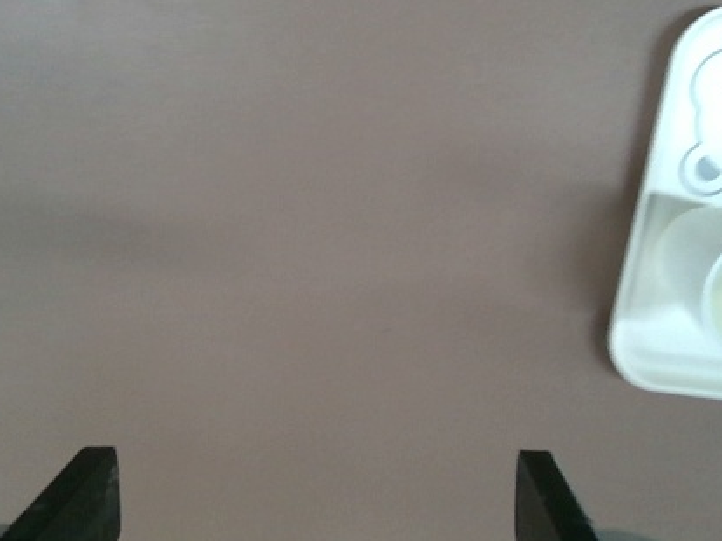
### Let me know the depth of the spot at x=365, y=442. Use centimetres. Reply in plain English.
Roughly 42.7 cm from the viewpoint.

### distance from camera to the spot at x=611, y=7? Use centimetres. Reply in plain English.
Roughly 35.9 cm.

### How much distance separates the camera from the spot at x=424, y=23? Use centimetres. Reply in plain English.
It's roughly 36.2 cm from the lens.

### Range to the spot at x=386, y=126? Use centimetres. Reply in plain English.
About 37.7 cm from the camera.

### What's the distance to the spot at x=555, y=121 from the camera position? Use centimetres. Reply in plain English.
Depth: 37.5 cm.

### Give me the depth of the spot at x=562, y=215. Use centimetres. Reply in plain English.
About 38.9 cm.

